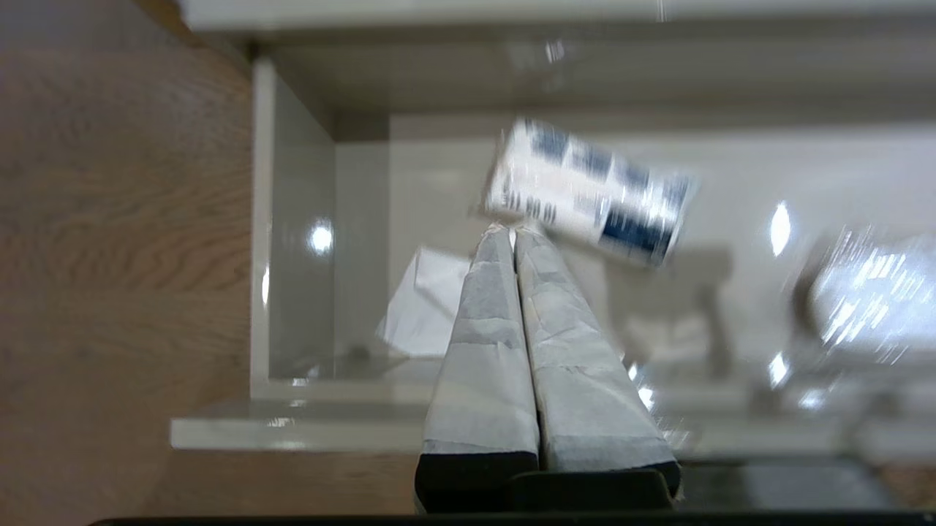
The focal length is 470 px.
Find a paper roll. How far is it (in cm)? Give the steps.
Pixel: (424, 307)
Opposite edges: (407, 355), (439, 250)
Size in pixels = sqrt((439 - 407)^2 + (355 - 250)^2) = 110 px
Actual size: about 11.5 cm
Distance = focal length * actual size / size in pixels = 470 * 11.5 / 110 = 49.1 cm
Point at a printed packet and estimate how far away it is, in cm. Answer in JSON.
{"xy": [589, 193], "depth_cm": 46.6}
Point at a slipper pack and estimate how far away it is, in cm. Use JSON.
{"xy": [870, 292], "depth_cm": 46.3}
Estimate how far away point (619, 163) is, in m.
0.475
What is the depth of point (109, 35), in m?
0.983
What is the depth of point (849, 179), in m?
0.495
